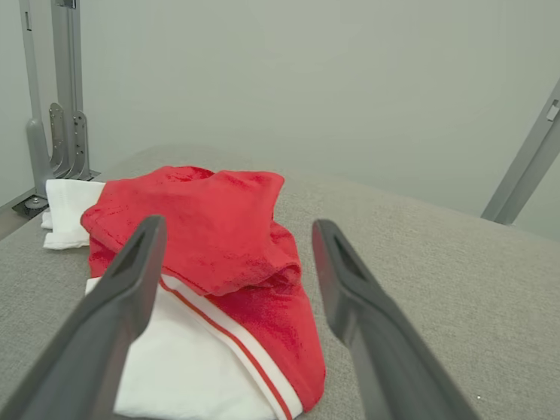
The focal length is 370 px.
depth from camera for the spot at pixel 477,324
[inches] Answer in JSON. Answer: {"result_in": 11.7}
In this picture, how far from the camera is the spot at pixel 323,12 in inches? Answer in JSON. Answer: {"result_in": 26.0}
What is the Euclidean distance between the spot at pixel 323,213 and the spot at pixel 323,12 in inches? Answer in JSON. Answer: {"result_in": 17.6}
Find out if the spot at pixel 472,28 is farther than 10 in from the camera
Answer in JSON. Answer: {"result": true}
